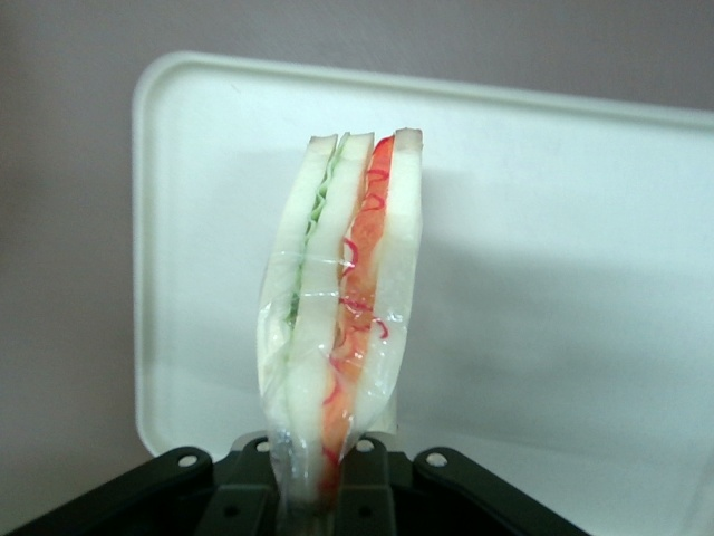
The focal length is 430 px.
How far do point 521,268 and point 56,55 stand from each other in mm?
294

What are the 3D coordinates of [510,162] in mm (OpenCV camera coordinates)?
(80, -59, 229)

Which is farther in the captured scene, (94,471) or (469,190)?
(94,471)

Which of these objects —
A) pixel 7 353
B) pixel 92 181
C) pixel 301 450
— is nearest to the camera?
pixel 301 450

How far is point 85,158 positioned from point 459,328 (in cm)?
24.9

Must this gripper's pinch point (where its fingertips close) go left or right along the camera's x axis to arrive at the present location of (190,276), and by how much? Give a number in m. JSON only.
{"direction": "left", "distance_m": 0.095}

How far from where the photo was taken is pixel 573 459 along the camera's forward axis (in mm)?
266

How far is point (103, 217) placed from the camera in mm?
271

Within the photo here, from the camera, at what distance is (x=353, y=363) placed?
12.6 centimetres

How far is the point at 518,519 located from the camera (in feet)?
0.290

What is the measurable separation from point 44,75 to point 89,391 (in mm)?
207

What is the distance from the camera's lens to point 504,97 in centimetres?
22.2

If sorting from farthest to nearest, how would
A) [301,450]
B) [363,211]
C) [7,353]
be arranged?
[7,353]
[363,211]
[301,450]

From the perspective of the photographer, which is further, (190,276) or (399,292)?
(190,276)

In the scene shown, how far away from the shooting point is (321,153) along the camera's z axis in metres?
0.169

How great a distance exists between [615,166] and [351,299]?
0.174 metres

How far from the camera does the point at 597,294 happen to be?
239 mm

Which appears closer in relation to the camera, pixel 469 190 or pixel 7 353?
pixel 469 190

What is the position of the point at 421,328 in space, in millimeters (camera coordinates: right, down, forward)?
(36, 32, 255)

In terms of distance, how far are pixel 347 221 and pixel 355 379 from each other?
54mm

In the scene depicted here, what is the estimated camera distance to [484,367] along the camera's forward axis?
0.843ft

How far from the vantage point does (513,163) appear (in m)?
0.229

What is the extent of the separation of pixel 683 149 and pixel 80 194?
0.342 metres

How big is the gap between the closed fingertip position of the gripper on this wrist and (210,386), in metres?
0.156

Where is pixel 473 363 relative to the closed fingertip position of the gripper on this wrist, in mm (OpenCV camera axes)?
(80, 1, 94)

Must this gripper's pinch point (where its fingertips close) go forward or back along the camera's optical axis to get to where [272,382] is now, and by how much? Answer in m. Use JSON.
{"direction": "back", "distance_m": 0.039}

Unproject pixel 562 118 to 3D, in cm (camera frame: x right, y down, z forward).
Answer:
(10.4, -8.0, 22.1)
